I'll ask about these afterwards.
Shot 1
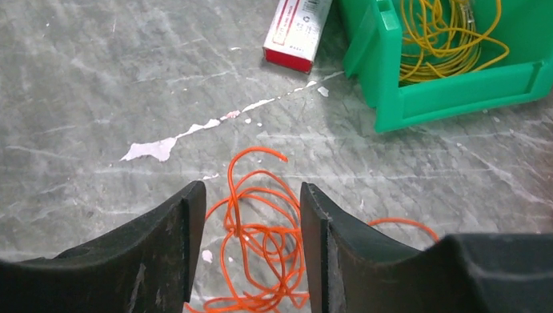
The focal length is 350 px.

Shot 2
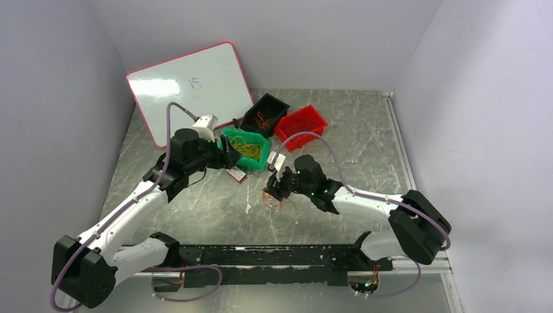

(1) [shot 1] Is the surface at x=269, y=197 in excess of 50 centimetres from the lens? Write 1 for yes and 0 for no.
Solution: 0
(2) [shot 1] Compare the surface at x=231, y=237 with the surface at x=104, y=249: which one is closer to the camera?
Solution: The surface at x=104, y=249.
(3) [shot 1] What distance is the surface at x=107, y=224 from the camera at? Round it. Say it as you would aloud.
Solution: Twenty-three centimetres.
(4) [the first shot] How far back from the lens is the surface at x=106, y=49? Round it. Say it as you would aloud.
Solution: Twenty-six centimetres.
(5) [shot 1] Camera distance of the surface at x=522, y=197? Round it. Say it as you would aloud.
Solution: Twenty-five centimetres.
